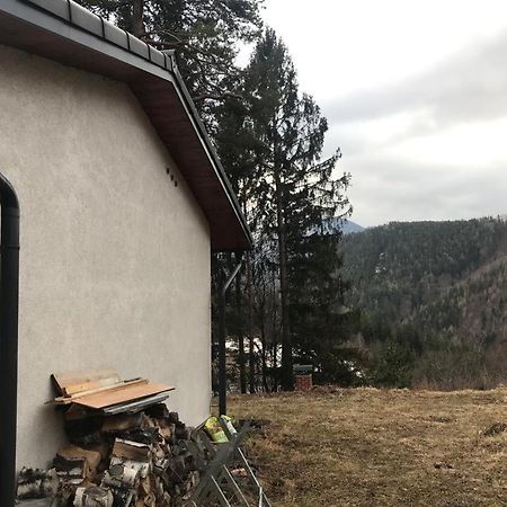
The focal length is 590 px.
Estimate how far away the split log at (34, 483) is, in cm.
358.8
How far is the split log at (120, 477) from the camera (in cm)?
394.3
